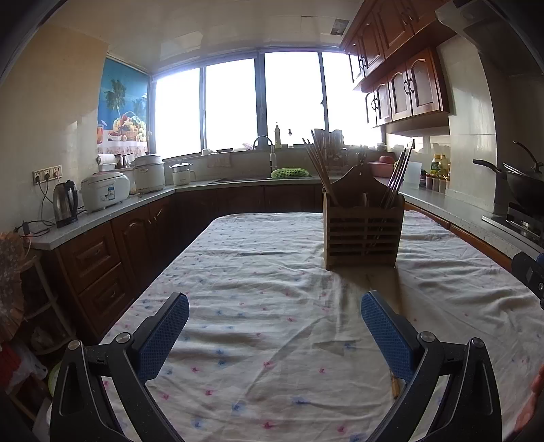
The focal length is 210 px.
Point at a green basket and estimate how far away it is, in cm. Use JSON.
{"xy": [288, 172], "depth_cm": 151.8}
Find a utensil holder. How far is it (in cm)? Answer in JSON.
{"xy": [359, 235], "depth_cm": 35.0}
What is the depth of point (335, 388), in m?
0.15
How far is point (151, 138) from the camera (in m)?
1.98
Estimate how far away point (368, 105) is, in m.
1.59
